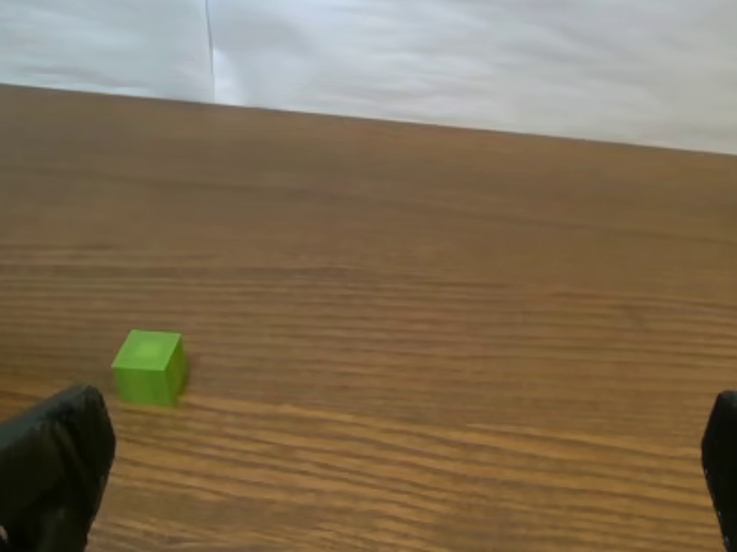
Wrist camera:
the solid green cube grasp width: 3.4 cm
